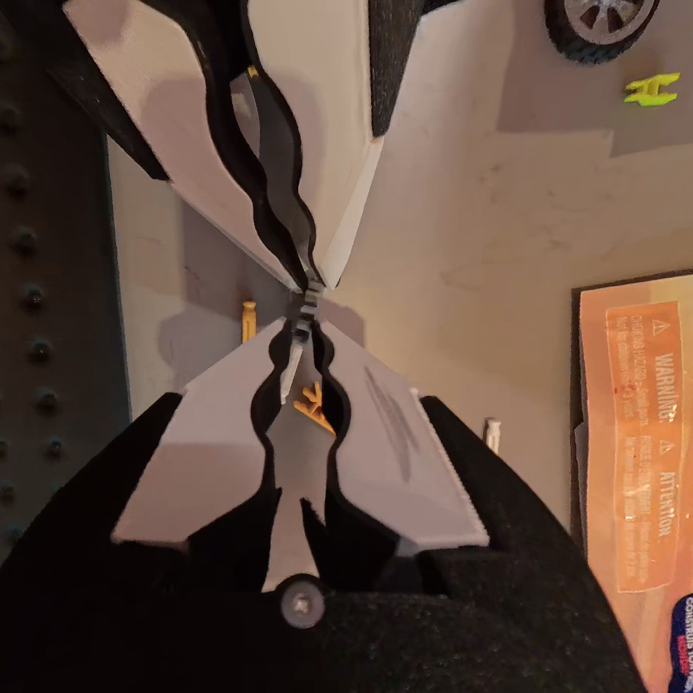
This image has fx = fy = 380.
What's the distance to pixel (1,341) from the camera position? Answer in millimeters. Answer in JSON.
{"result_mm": 140}
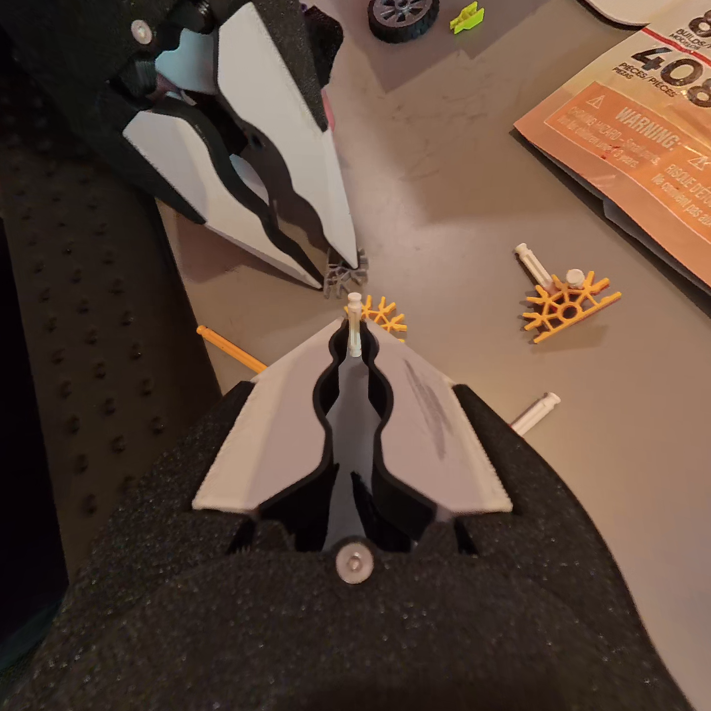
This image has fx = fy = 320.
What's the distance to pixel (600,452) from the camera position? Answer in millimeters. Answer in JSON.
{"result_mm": 144}
